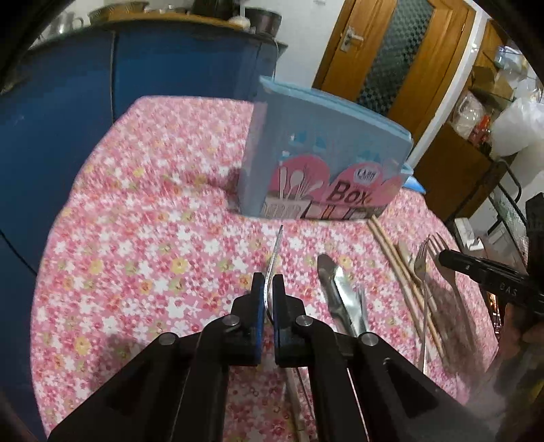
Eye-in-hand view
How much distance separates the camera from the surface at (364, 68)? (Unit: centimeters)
92.8 cm.
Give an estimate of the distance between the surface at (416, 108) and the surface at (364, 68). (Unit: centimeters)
45.4 cm.
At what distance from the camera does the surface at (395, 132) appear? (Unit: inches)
5.7 in.
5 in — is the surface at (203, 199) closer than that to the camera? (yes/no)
No.
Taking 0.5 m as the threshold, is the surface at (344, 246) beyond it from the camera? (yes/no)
No.
